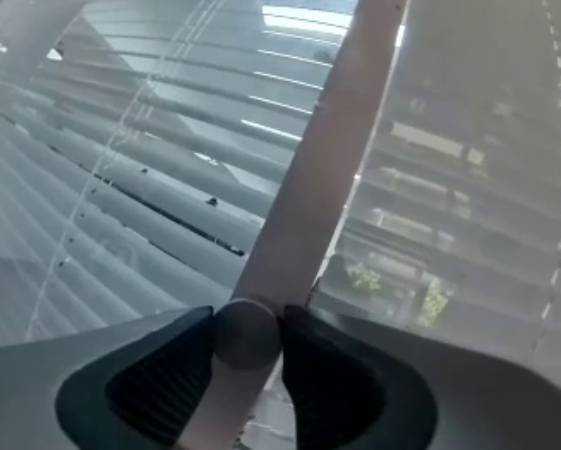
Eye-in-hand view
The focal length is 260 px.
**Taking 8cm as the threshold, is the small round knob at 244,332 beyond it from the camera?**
yep

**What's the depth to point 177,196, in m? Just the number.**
0.160

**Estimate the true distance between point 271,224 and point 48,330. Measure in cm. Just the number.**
20.6

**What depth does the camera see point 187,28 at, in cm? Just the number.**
19.0

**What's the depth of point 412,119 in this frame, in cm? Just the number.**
15.4

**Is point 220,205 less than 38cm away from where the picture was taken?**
yep

